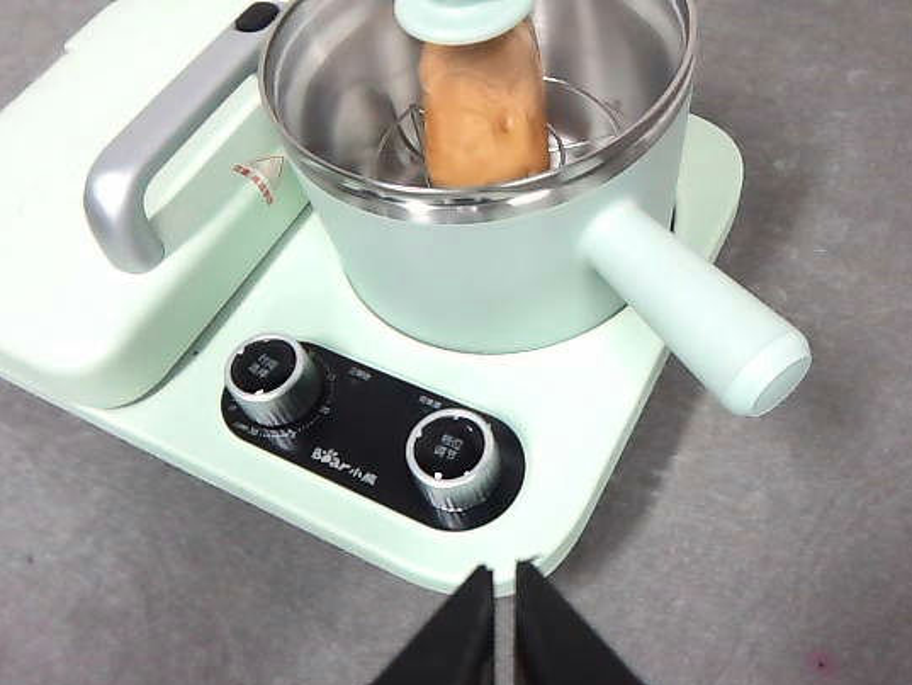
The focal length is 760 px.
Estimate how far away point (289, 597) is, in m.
0.34
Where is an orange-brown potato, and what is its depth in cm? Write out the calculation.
Location: (484, 114)
Opposite edges: (426, 110), (544, 100)
Apparent span = √((544 − 426)² + (110 − 100)²) = 118 px
True span ≈ 4.4 cm
Depth = focal length × true span ÷ apparent span = 760 × 4.4 ÷ 118 = 28.3 cm
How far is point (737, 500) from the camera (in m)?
0.34
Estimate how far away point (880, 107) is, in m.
0.44
